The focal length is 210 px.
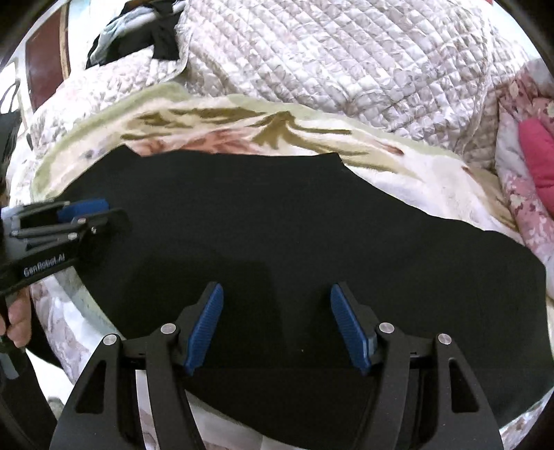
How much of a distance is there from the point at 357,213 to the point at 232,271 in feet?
0.351

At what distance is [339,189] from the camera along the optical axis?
0.182 m

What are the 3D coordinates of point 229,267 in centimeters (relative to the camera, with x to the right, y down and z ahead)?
(-2.9, 2.3, 13.3)

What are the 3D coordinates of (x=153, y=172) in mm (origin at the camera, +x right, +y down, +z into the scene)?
(-136, -67, 204)

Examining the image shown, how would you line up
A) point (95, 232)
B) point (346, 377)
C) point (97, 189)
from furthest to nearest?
point (97, 189)
point (95, 232)
point (346, 377)

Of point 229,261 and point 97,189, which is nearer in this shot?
point 229,261

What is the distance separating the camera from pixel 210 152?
249 mm

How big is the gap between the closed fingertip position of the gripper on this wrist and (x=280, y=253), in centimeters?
2.5

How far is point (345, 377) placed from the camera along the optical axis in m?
0.091

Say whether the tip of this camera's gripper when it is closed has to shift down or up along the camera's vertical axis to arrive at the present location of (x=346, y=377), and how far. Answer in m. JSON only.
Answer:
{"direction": "down", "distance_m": 0.042}

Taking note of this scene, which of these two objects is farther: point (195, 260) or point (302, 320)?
point (195, 260)

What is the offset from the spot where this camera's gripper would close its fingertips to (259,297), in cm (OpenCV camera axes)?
(-1.1, 0.2, -0.8)

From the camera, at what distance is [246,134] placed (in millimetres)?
296

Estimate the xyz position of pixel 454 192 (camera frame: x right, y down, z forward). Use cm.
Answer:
(24.7, -5.5, 21.3)

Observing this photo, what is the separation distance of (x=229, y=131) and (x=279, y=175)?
0.514ft

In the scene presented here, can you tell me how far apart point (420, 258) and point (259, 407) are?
145mm

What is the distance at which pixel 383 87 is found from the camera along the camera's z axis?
31.9cm

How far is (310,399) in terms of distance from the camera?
0.083 metres

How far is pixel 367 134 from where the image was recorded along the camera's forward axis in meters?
0.309

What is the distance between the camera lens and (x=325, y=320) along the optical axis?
113 millimetres

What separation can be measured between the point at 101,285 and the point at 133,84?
0.513 meters

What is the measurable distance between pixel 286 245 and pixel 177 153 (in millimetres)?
190

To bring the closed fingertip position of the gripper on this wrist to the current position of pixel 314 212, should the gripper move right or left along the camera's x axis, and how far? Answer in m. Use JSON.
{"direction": "right", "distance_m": 0.030}

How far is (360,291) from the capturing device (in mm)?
122

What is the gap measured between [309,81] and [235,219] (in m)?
0.401

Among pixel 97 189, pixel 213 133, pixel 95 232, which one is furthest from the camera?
pixel 213 133
